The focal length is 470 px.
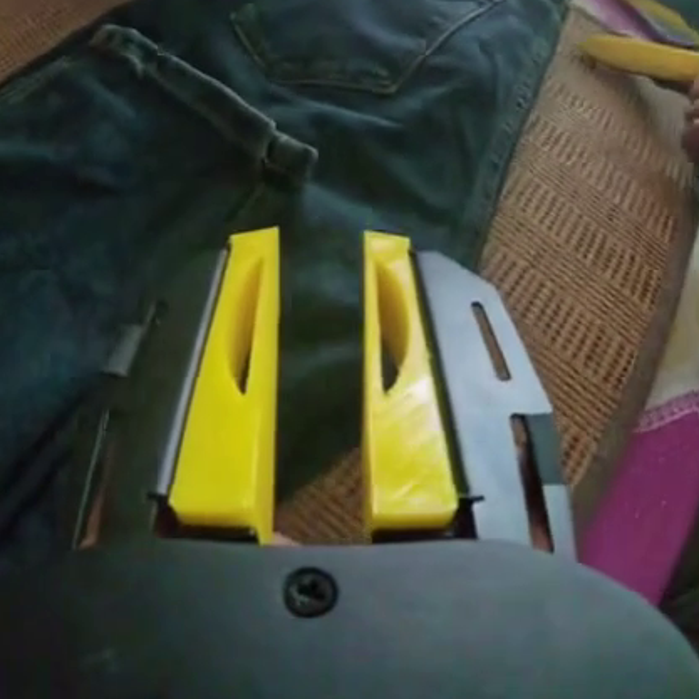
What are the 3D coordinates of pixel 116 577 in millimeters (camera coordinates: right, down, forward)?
(-29, 31, 54)

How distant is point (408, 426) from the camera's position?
0.261 feet

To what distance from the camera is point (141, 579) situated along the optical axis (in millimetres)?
54

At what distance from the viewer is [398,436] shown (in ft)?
0.256

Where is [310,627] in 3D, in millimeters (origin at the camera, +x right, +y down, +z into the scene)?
(-4, 33, 52)

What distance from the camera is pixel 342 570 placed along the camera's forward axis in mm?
57

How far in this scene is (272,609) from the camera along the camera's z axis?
2.10 inches

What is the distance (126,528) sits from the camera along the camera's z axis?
0.064 meters

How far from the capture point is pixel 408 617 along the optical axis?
2.10 inches

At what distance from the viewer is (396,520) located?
0.227 feet

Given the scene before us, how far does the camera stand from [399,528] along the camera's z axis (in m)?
0.069

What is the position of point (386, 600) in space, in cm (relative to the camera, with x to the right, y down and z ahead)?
(0.5, 3.1, 5.5)
